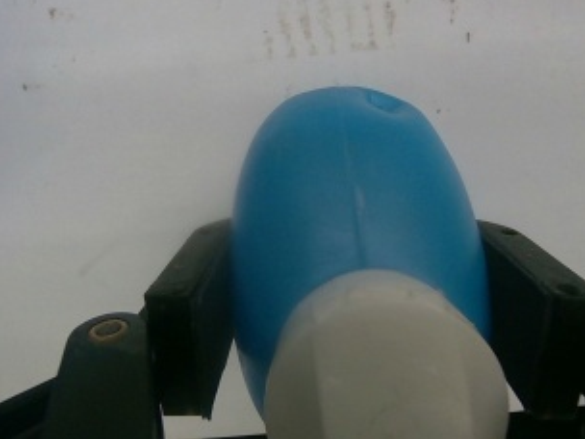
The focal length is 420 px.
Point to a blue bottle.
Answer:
[356,208]

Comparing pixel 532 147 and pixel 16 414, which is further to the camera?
pixel 532 147

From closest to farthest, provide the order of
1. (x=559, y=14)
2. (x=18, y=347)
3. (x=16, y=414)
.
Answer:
(x=16, y=414)
(x=559, y=14)
(x=18, y=347)

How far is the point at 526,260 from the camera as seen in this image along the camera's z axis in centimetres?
7.9

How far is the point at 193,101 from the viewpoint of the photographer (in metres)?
0.221

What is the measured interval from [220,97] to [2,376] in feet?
0.658

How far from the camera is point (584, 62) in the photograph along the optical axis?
209 mm

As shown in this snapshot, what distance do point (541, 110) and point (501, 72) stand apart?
30 mm

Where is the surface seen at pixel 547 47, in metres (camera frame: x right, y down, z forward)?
(0.132, -0.089, 0.209)

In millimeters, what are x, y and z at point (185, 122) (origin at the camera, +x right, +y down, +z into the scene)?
(-56, -51, 222)

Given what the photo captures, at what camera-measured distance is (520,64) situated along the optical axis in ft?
0.691

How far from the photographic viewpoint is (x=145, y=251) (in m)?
0.232

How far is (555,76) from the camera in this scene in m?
0.210

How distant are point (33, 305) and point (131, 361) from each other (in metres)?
0.215

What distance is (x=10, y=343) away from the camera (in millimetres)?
241

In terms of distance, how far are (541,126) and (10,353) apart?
0.318 metres

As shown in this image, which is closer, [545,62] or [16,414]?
[16,414]

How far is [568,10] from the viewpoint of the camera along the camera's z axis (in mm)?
206
